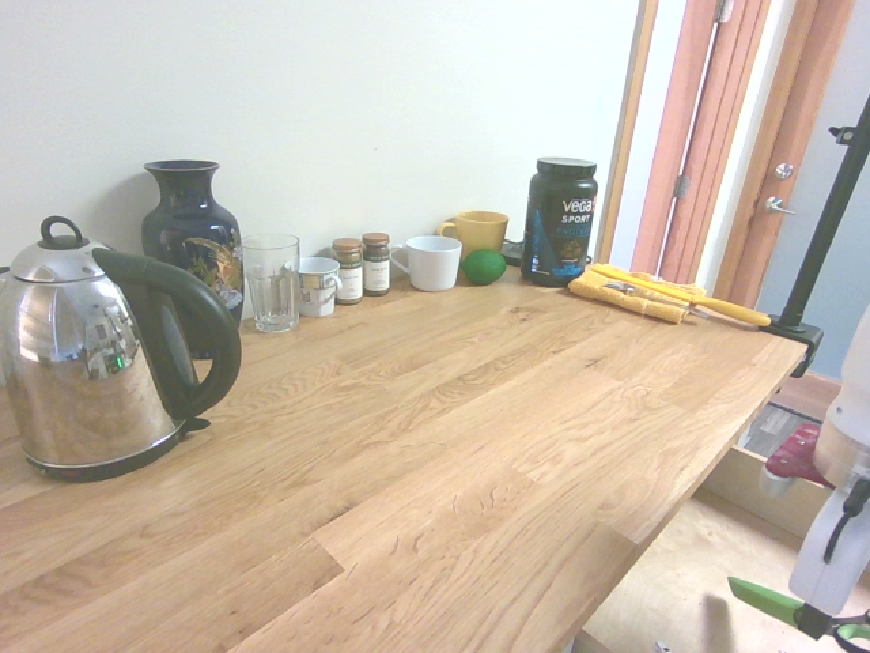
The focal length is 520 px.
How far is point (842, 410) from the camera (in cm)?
42.7
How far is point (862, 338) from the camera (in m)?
0.406
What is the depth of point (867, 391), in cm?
39.9
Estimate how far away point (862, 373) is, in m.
0.403
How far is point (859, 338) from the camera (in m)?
0.410
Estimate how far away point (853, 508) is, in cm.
39.0
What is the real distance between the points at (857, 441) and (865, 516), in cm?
5.7
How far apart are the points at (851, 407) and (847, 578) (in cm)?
12.8
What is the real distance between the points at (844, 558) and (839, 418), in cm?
10.8
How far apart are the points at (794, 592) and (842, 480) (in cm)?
9.7
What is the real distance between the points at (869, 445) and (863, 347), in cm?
7.6
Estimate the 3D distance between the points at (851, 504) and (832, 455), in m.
0.048
